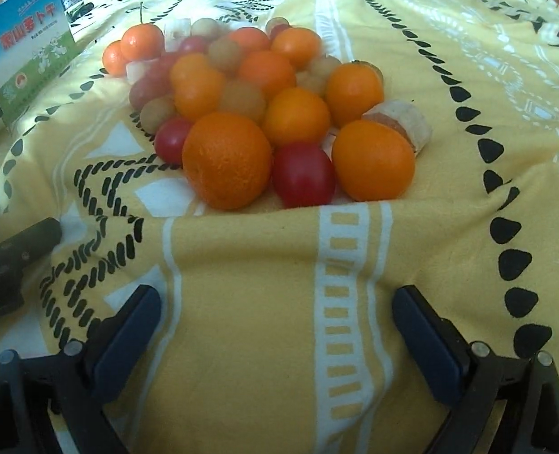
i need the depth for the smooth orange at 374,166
10.5cm
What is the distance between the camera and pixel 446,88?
14.4cm
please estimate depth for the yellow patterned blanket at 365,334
8.7cm
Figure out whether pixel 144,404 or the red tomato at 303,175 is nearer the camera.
pixel 144,404
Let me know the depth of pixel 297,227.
9.8cm
